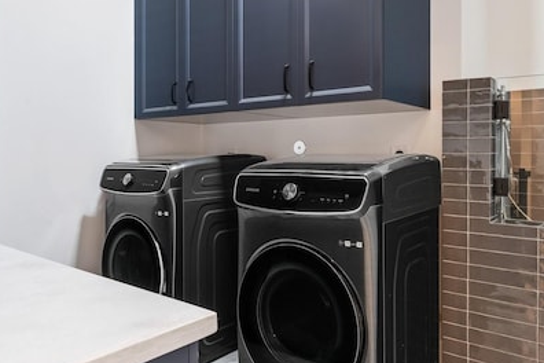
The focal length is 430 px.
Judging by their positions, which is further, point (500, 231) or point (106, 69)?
point (106, 69)

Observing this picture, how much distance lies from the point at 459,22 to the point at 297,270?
1308mm

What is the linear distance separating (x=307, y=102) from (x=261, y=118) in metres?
0.76

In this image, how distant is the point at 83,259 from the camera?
2594 millimetres

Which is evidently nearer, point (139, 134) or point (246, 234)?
point (246, 234)

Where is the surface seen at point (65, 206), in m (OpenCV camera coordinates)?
(-1.11, 0.13, 2.49)

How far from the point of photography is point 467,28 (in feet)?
6.18

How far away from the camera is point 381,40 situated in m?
1.64

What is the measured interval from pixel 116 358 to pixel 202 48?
197 centimetres

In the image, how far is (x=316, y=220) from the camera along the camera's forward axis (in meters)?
1.48

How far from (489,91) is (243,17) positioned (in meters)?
1.22

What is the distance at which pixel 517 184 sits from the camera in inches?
69.3

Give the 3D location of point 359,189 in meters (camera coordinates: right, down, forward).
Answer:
(0.29, 0.02, 1.39)

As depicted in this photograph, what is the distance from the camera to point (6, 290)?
0.98 m

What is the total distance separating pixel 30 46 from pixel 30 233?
37.4 inches

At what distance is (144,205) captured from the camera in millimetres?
2225

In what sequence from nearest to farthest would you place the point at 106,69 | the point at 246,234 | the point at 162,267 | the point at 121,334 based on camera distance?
the point at 121,334
the point at 246,234
the point at 162,267
the point at 106,69

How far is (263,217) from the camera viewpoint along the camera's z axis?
165cm

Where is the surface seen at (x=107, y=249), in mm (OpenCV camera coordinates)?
(-867, 359, 2451)

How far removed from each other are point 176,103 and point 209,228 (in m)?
0.78

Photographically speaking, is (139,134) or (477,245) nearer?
(477,245)

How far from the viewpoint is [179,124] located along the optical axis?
3008 mm

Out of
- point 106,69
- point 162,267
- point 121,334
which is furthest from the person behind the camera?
point 106,69
